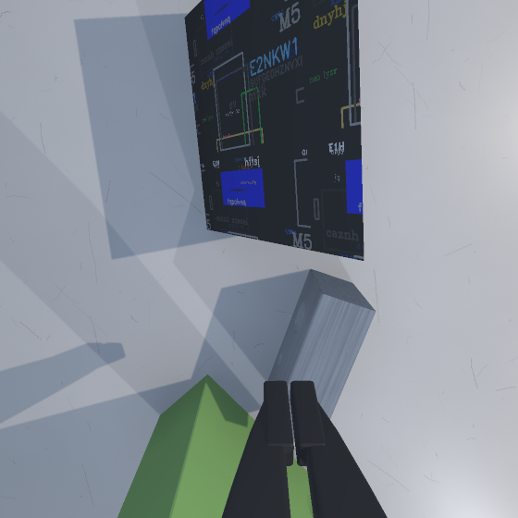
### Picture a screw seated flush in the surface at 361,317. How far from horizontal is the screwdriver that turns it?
90°.

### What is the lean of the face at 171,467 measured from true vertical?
0°.

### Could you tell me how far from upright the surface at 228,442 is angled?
0°.

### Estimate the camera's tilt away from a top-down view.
12°.

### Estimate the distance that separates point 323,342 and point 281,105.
3.4 in.

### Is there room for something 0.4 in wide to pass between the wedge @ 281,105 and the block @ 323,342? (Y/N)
Y.

